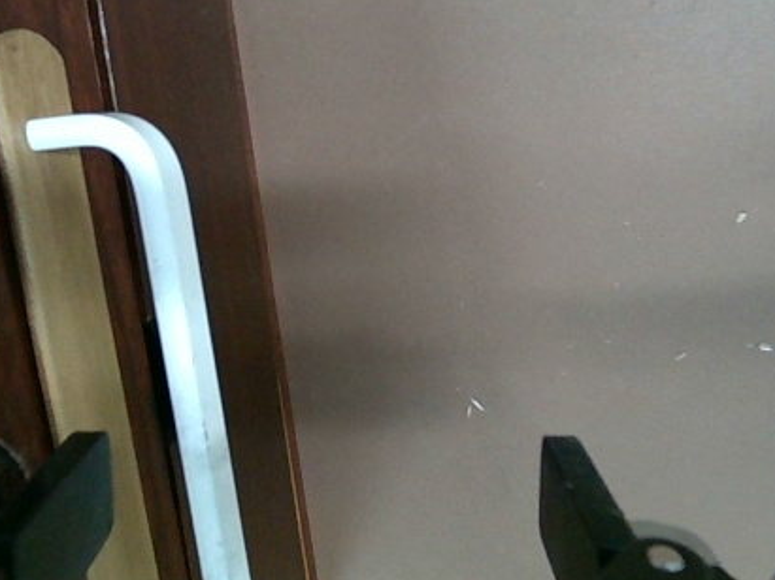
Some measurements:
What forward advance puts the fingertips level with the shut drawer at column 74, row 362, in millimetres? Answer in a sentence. Moving straight along its axis, the tool tip reaches the level of the shut drawer at column 74, row 362 after 14 mm.
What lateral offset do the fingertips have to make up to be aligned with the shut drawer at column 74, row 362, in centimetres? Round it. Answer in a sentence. To line the gripper up with the shut drawer at column 74, row 362, it needs to move 6 cm left.
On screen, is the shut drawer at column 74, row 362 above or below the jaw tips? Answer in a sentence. In the photo, the shut drawer at column 74, row 362 is above the jaw tips.
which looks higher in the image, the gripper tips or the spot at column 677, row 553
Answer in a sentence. In the image, the gripper tips appear higher than the spot at column 677, row 553.
